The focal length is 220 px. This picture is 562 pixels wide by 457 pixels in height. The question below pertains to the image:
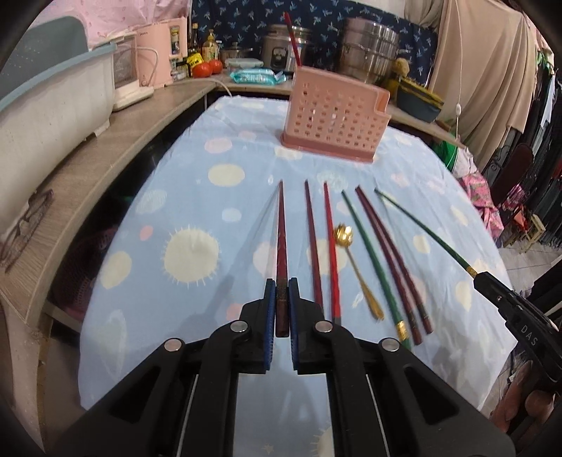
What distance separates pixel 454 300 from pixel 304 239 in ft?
0.746

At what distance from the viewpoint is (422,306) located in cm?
20.1

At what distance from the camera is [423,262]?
0.806 ft

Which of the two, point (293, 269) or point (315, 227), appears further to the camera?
point (315, 227)

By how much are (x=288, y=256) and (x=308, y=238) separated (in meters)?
0.036

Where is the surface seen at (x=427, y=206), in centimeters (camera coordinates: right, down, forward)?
(26.5, -4.0, 32.6)

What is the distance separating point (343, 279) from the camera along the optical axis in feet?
0.714

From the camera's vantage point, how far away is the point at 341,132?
34.5 centimetres

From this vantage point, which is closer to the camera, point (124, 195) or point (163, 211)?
point (163, 211)

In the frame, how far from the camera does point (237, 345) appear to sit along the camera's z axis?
66 millimetres

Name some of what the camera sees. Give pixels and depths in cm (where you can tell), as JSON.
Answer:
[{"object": "flower-shaped bowl", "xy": [344, 235], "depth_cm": 24.5}, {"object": "long dark red chopstick", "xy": [281, 243]}, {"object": "pink perforated plastic utensil basket", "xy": [334, 120], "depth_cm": 32.5}]

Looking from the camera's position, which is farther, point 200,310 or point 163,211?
point 163,211

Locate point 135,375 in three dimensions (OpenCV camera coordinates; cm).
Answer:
(-4.3, 4.3, 4.1)

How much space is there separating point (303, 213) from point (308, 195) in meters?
0.034

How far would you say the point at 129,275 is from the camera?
0.182 metres

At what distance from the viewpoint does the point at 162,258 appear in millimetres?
202

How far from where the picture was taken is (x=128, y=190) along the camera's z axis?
0.894 feet

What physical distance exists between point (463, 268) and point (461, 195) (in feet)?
0.879
